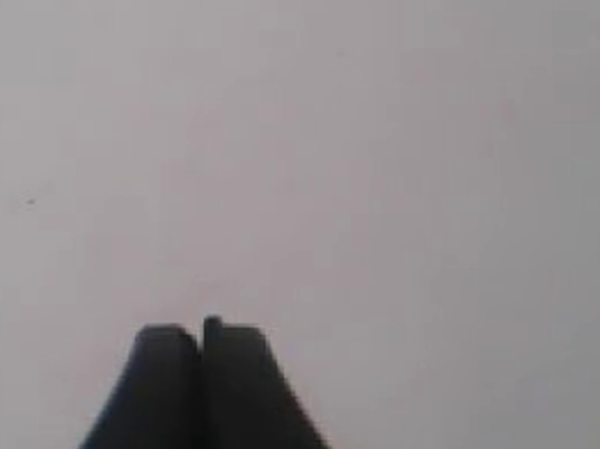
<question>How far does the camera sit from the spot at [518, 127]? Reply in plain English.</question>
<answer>Looks like 36.8 centimetres.</answer>
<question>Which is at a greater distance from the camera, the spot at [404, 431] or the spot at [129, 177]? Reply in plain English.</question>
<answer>The spot at [129, 177], I'd say.</answer>
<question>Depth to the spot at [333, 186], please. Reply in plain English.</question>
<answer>Estimated at 35.2 centimetres.</answer>
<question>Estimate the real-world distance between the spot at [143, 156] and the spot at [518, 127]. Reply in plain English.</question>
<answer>Just about 12.1 centimetres.</answer>
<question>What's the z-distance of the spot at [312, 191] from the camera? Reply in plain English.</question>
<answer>Estimated at 35.1 centimetres.</answer>
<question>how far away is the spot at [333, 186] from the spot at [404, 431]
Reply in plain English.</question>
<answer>They're about 9.0 centimetres apart.</answer>
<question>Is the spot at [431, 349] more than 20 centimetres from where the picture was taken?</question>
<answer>Yes.</answer>
